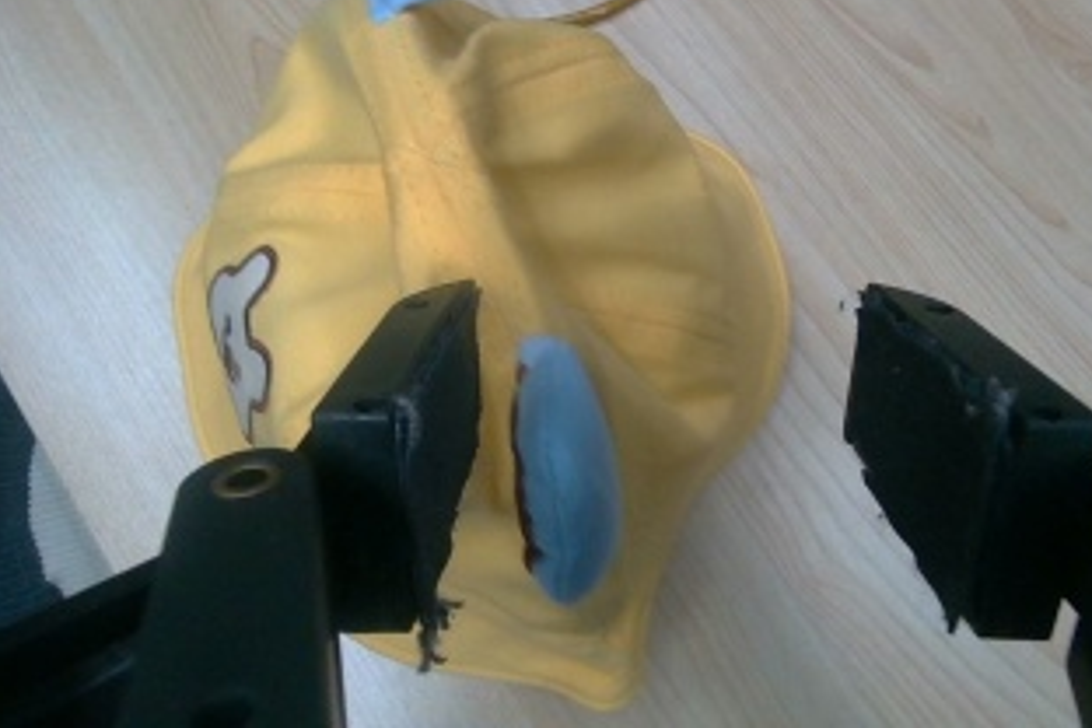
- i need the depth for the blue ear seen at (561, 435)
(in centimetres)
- Around 12.1 centimetres.
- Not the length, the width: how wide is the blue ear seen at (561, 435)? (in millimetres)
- My estimate is 16 millimetres.
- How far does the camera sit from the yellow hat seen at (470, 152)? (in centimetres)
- Approximately 13.9 centimetres.
